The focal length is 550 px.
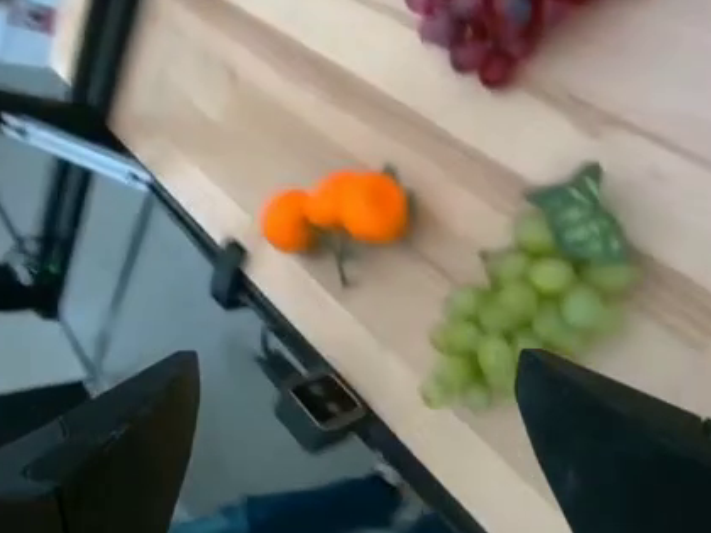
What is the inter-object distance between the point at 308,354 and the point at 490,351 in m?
0.178

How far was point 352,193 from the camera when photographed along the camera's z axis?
0.327 m

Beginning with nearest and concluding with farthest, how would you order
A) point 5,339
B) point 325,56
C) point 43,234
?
1. point 325,56
2. point 43,234
3. point 5,339

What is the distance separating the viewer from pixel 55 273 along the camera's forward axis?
2.195 feet

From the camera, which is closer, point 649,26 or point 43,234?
point 649,26

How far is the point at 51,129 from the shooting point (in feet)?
1.737

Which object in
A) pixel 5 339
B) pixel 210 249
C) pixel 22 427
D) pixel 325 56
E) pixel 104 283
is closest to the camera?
pixel 325 56

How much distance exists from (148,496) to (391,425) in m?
0.311

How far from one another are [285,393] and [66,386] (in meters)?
2.381

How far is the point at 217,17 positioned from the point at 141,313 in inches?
72.60

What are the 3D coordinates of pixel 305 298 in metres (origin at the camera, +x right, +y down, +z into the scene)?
(-0.039, 0.025, 0.418)

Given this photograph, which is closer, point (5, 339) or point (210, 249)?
point (210, 249)

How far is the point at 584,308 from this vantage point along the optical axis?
0.251 m

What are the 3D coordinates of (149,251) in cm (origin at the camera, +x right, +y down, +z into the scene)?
(-79.4, -5.9, 204.0)

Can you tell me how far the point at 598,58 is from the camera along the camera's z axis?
0.287 metres

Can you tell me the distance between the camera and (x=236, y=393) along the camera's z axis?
175.8 cm

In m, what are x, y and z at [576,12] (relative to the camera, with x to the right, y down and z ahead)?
(0.112, -0.129, 0.292)

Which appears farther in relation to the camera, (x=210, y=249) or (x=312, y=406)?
(x=210, y=249)

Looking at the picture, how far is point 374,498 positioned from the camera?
4.465ft

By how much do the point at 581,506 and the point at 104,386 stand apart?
257.5 centimetres

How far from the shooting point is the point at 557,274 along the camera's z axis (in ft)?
0.837

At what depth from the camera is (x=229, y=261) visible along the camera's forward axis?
46.1cm

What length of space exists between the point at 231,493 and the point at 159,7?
1.667 metres
